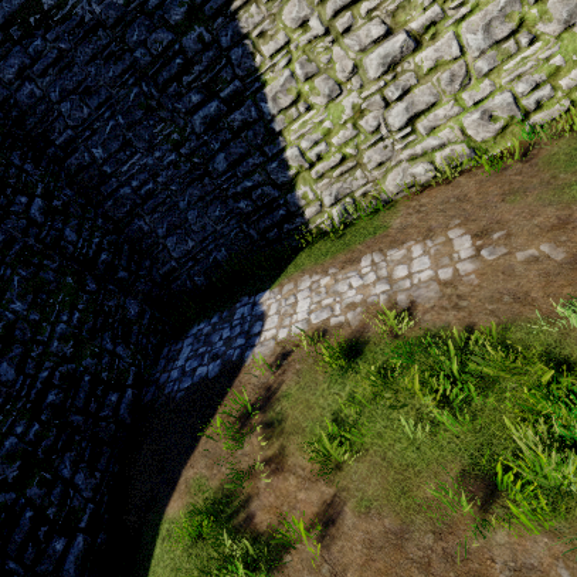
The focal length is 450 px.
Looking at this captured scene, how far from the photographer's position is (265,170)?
385 inches

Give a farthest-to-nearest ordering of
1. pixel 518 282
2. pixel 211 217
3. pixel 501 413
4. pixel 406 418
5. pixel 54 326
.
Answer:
pixel 211 217
pixel 54 326
pixel 518 282
pixel 406 418
pixel 501 413

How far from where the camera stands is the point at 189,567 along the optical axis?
5.54m

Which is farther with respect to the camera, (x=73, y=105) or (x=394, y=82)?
(x=73, y=105)

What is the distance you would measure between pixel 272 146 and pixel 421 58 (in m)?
3.17

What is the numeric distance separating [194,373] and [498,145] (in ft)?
23.4

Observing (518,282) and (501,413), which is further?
(518,282)

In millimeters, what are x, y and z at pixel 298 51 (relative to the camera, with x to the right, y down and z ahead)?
(146, -4650, 8792)

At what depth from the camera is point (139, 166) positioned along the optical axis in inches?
393

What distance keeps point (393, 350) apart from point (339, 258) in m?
3.06

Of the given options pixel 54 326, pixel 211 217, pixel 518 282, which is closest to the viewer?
pixel 518 282

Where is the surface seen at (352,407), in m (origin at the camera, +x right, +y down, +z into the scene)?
(0.77, 1.53, 6.15)

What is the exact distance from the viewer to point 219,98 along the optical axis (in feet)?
30.5

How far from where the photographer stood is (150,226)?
10.3 m

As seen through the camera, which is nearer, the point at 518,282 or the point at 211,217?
the point at 518,282

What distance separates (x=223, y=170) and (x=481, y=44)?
5314 mm

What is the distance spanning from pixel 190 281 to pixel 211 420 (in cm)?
497

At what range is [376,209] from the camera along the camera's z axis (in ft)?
32.1

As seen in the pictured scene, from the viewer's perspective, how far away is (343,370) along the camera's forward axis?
22.0 feet

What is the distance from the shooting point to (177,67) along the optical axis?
8.99m

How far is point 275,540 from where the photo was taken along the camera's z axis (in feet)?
17.5

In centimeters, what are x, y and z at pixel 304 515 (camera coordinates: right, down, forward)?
(13, 253, 529)

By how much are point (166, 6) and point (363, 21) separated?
12.8 ft
